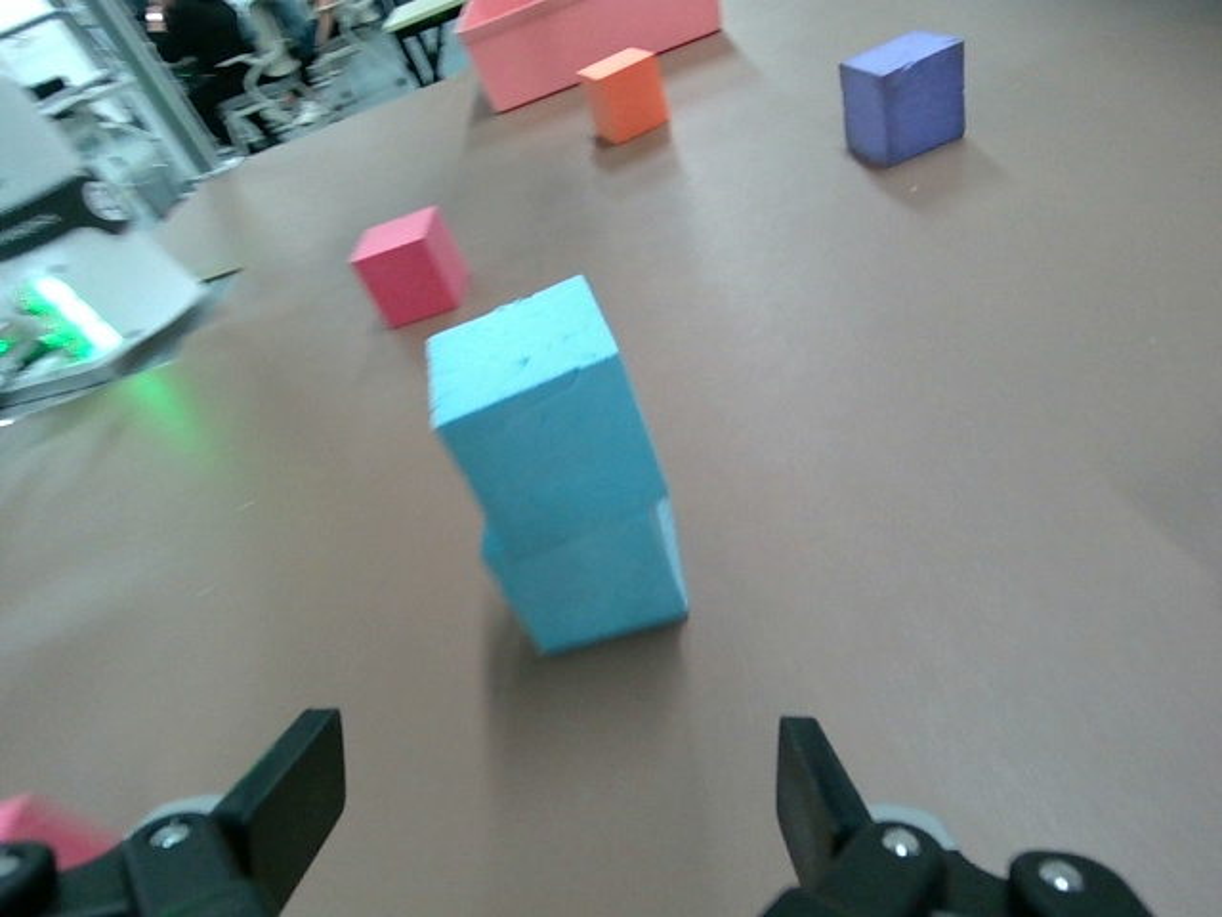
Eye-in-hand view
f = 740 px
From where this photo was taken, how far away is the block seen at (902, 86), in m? 0.468 m
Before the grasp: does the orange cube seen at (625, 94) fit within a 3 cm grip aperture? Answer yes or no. no
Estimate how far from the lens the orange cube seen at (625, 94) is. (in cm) 68.4 cm
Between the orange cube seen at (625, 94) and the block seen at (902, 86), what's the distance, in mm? 295 mm
